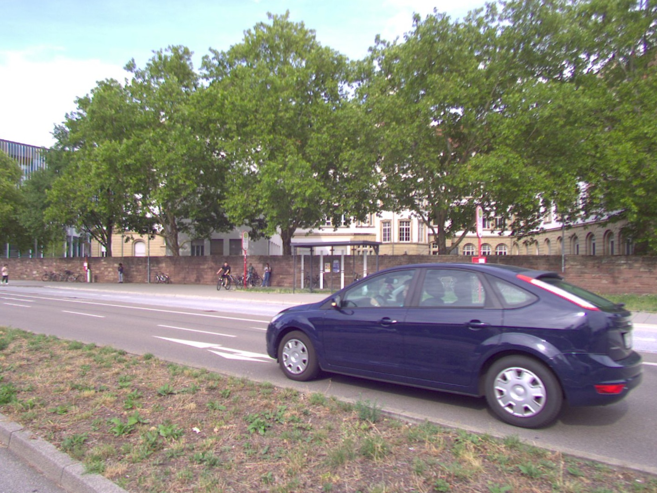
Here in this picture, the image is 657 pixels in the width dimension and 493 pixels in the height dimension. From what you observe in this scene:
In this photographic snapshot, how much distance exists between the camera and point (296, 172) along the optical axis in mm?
24719

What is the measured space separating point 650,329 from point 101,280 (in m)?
42.0

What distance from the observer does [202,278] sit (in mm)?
34925

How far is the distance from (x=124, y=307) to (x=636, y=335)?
19.8 metres

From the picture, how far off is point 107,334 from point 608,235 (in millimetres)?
46760

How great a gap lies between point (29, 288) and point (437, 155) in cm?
3313

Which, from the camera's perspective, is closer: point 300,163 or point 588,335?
point 588,335

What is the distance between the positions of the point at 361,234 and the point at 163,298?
1572 inches

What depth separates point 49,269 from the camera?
42808 mm

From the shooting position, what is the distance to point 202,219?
36.4m

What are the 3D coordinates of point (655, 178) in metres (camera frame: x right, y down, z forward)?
(15.57, -3.16, 23.63)

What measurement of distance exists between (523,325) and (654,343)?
0.91m

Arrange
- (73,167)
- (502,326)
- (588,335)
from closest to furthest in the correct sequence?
(588,335) → (502,326) → (73,167)

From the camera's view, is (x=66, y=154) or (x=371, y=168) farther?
(x=66, y=154)

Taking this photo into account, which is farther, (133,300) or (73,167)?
(73,167)

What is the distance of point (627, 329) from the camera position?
151 inches

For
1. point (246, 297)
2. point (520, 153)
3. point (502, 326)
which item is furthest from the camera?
point (520, 153)

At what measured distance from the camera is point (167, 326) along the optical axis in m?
12.0

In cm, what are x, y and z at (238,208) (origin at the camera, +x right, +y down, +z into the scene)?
(-554, -225, 2803)

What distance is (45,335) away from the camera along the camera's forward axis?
9.48 meters

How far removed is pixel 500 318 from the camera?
4.36m

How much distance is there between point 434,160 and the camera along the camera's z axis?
2540cm

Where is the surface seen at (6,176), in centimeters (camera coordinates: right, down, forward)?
(-3781, -794, 5148)
